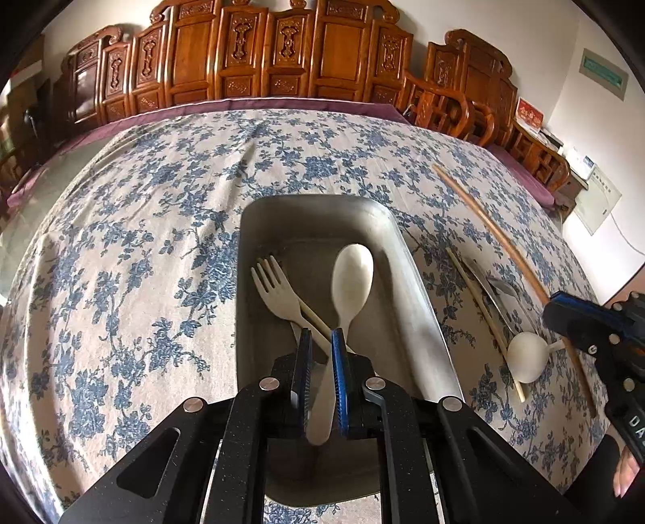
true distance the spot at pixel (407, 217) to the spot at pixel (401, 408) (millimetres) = 262
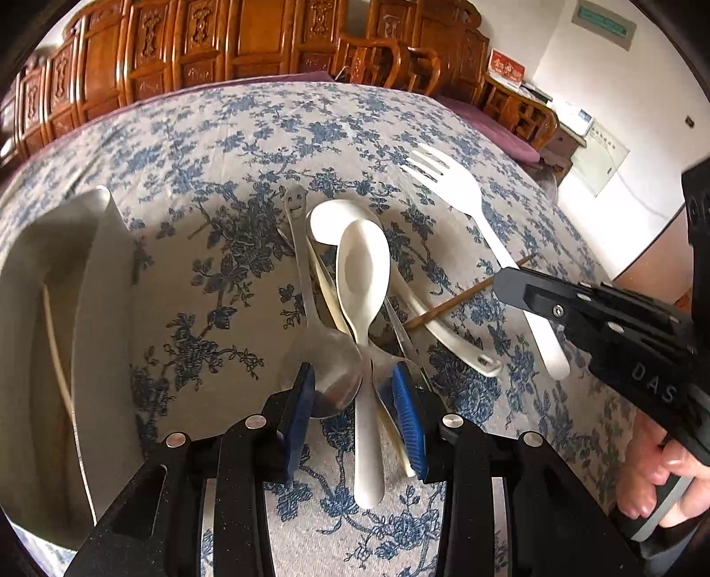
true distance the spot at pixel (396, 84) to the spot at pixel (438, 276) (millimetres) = 667
